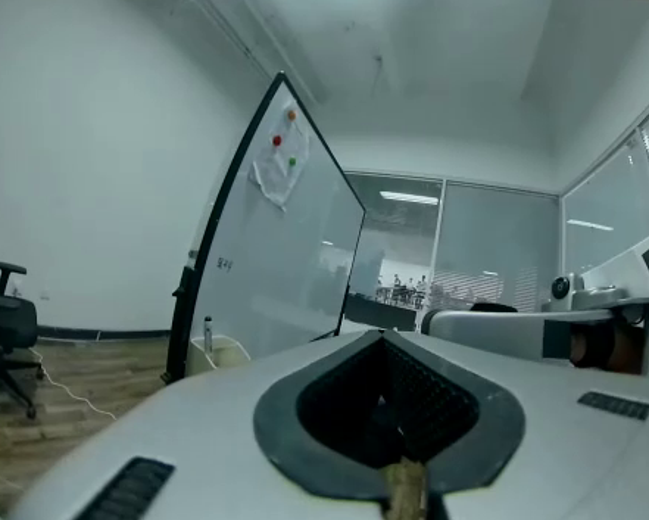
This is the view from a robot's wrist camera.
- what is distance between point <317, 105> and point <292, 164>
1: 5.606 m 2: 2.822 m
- 2
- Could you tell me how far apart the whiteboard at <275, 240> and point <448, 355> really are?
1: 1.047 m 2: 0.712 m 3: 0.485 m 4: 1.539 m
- 2
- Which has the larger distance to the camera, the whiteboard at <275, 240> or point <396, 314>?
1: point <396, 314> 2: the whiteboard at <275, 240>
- 1
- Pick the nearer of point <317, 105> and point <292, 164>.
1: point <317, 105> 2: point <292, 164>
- 2
